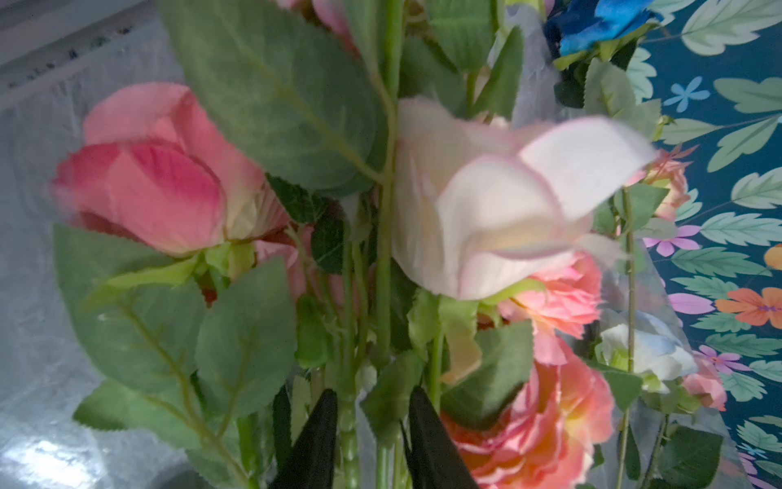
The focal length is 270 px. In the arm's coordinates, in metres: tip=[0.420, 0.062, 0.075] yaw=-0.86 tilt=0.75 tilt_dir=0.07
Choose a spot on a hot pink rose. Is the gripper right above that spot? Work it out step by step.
Hot pink rose: at (699, 389)
Where the gripper would land: (378, 400)
Gap right in the image: about 0.401 m
Gap up in the image: about -0.074 m (measured in the arm's xy plane; from this camera angle, the point appears above the landing spot)
Image right, in the arm's axes = (cos(yaw), sin(yaw)) = (cos(-0.86), sin(-0.86)) = (0.652, -0.758)
Image up, in the arm's axes = (-sin(yaw), cos(yaw)) = (0.758, 0.652)
Move = gap right * image right + gap up * image up = 0.401 * (0.652, -0.758) + (-0.074) * (0.758, 0.652) = (0.205, -0.352) m
Goal = tip + move = (0.420, 0.062) + (0.205, -0.352) = (0.625, -0.290) m
Length of the move = sqrt(0.205^2 + (-0.352)^2) = 0.407 m
Lined up (within 0.02 m)? 0.407 >= 0.02, so no
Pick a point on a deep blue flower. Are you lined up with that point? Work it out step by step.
Deep blue flower: at (593, 21)
Where the gripper would land: (378, 400)
Gap right in the image: about 0.191 m
Gap up in the image: about 0.223 m
Image right, in the arm's axes = (cos(yaw), sin(yaw)) = (cos(-0.86), sin(-0.86)) = (0.652, -0.758)
Image up, in the arm's axes = (-sin(yaw), cos(yaw)) = (0.758, 0.652)
Move = gap right * image right + gap up * image up = 0.191 * (0.652, -0.758) + 0.223 * (0.758, 0.652) = (0.294, 0.001) m
Goal = tip + move = (0.420, 0.062) + (0.294, 0.001) = (0.714, 0.063) m
Length of the move = sqrt(0.294^2 + 0.001^2) = 0.294 m
Lined up (within 0.02 m)? 0.294 >= 0.02, so no
